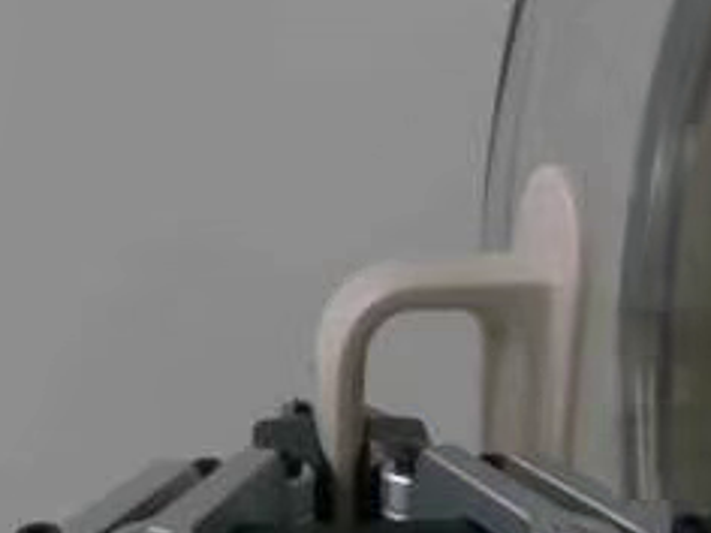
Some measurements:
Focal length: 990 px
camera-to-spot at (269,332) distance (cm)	49.7
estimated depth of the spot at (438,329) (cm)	50.2
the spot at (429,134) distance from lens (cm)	48.5
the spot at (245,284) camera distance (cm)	49.2
